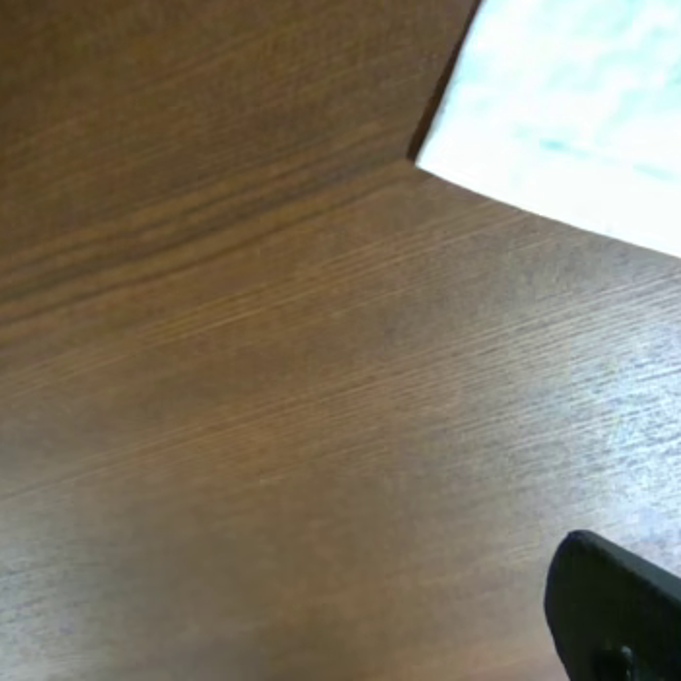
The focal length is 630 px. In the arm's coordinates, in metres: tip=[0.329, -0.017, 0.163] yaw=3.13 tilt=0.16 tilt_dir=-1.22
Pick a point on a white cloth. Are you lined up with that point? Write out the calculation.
White cloth: pixel (658, 115)
Where the gripper would land: (280, 296)
Error right in the image ≈ 0.139 m
Error up in the image ≈ 0.073 m
Image right, in the arm's axes = (cos(yaw), sin(yaw)) = (cos(3.13), sin(3.13)) = (-1.000, 0.012)
Image up, in the arm's axes = (-sin(yaw), cos(yaw)) = (-0.012, -1.000)
Move = error right × image right + error up × image up = 0.139 × (-1.000, 0.012) + 0.073 × (-0.012, -1.000) = (-0.140, -0.071) m
New position = tip + move = (0.329, -0.017) + (-0.140, -0.071) = (0.189, -0.088) m
Length of the move = √((-0.140)² + (-0.071)²) = 0.157 m
Lined up (within 0.02 m)? 0.157 ≥ 0.02, so no
